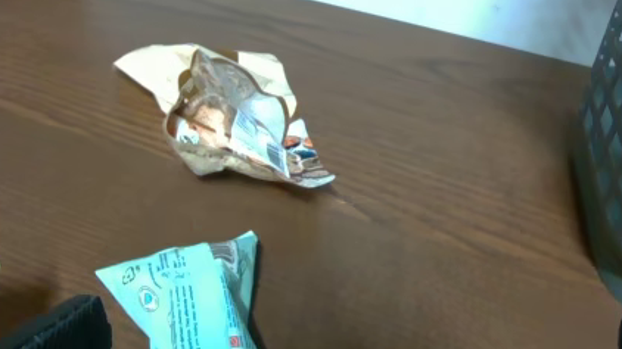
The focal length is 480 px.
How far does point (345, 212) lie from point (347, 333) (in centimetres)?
9.2

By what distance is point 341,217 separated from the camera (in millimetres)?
331

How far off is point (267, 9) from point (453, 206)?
36.0 centimetres

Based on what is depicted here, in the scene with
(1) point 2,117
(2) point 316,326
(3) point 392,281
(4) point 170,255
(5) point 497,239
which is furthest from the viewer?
(1) point 2,117

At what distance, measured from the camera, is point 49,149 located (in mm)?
355

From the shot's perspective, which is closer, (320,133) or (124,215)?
(124,215)

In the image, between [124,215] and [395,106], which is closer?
[124,215]

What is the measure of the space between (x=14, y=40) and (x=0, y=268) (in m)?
0.282

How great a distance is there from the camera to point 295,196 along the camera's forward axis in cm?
34.2

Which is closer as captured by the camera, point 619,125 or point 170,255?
point 170,255

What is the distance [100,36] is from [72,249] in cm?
28.0

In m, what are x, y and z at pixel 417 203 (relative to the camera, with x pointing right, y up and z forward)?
(0.079, -0.021, 0.349)

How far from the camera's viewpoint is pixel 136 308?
23.8 centimetres

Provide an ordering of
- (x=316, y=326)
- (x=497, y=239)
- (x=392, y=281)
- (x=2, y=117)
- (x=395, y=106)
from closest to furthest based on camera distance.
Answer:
1. (x=316, y=326)
2. (x=392, y=281)
3. (x=497, y=239)
4. (x=2, y=117)
5. (x=395, y=106)

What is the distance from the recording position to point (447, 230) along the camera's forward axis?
0.331 metres

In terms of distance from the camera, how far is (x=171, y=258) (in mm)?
243

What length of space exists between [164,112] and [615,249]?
343 mm

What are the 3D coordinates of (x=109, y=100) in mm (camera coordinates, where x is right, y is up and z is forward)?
(-168, 62, 406)

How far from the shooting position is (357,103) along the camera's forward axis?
441mm

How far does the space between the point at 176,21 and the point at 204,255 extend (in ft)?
1.202

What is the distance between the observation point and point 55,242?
0.294 metres

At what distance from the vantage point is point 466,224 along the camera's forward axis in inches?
13.30

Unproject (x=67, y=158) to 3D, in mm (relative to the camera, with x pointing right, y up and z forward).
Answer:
(-174, 12, 350)
